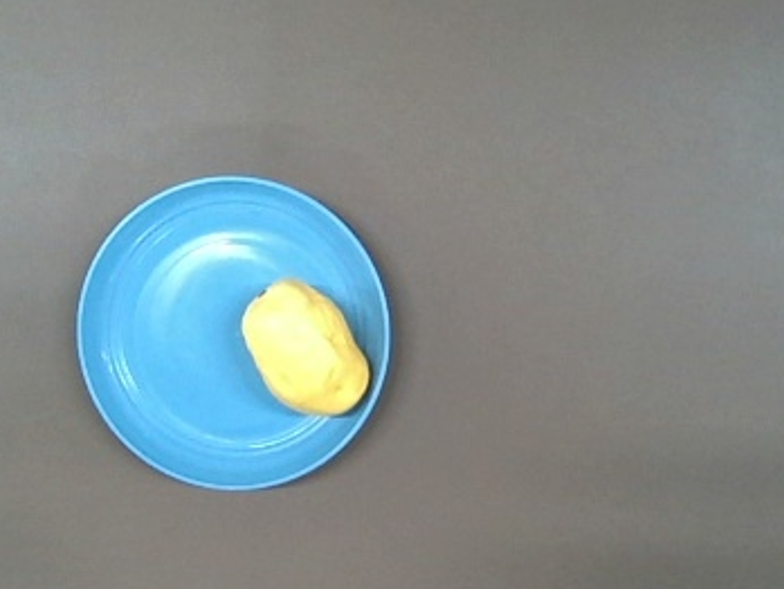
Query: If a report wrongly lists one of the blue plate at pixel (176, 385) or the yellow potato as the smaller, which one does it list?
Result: the blue plate
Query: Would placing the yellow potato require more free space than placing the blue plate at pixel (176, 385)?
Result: no
